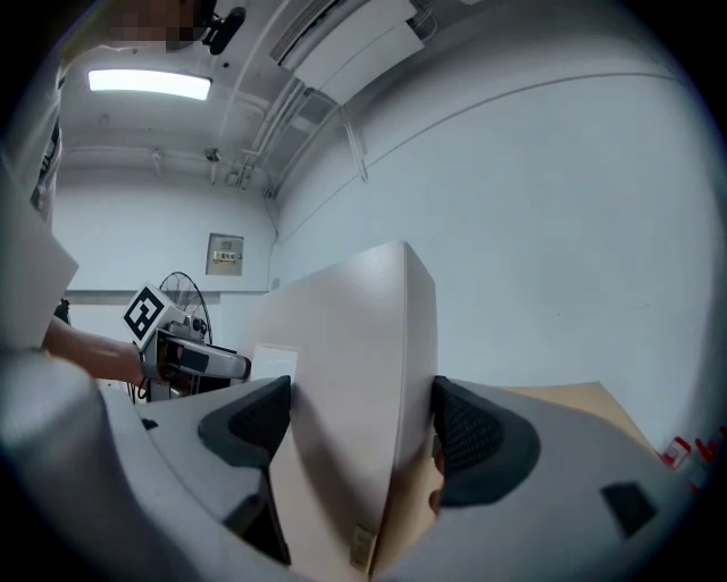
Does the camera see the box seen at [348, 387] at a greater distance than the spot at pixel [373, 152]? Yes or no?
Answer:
no
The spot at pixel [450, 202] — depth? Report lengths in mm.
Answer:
About 719 mm.
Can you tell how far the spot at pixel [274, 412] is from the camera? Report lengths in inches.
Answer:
2.5 in from the camera.
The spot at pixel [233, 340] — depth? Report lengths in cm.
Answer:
Around 180.0 cm.
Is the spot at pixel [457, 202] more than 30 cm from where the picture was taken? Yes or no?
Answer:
yes
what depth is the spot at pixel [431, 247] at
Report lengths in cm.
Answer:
The camera is 79.3 cm from the spot at pixel [431, 247].
